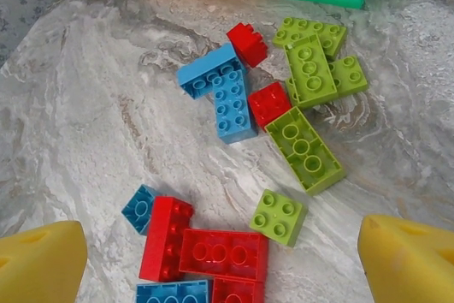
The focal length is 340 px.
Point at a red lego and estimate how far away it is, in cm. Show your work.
Pixel: (172, 213)
Edges: (147, 236), (181, 242)
Span in the image = √((181 - 147)² + (242 - 236)²) = 35 px
True span ≈ 2.8 cm
Distance = focal length × true span / span in the image = 340 × 2.8 / 35 = 27.2 cm
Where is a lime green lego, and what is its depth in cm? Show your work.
Pixel: (279, 217)
Edges: (256, 208), (300, 227)
Span in the image = √((300 - 256)² + (227 - 208)²) = 48 px
True span ≈ 3.4 cm
Distance = focal length × true span / span in the image = 340 × 3.4 / 48 = 24.1 cm
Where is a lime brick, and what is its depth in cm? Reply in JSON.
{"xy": [294, 30], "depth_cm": 32.4}
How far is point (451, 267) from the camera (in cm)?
6.2
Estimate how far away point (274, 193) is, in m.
0.252
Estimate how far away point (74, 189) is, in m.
0.371
